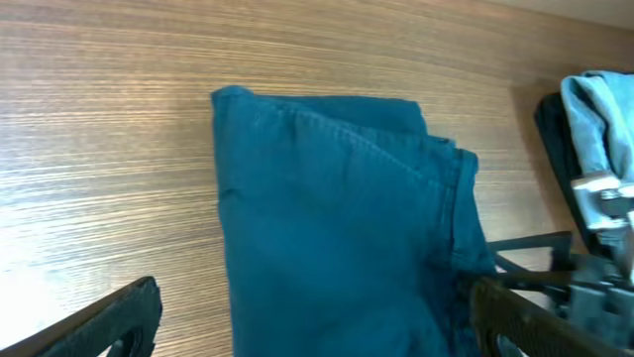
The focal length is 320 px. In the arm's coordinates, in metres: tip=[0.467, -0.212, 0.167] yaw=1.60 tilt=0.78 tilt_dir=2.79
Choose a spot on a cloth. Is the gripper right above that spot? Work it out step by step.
Cloth: at (355, 247)
Where the gripper would land: (238, 272)
Offset right in the image ≈ 0.101 m
Offset up in the image ≈ 0.022 m
Image right, in the arm's axes = (cos(yaw), sin(yaw)) = (cos(1.60), sin(1.60)) = (-0.029, 1.000)
Image up, in the arm's axes = (-sin(yaw), cos(yaw)) = (-1.000, -0.029)
Move = offset right × image right + offset up × image up = 0.101 × (-0.029, 1.000) + 0.022 × (-1.000, -0.029) = (-0.025, 0.100) m
New position = tip + move = (0.467, -0.212) + (-0.025, 0.100) = (0.442, -0.112) m
Distance to move = √((-0.025)² + 0.100²) = 0.103 m
Lined up (within 0.02 m)? 0.103 ≥ 0.02, so no
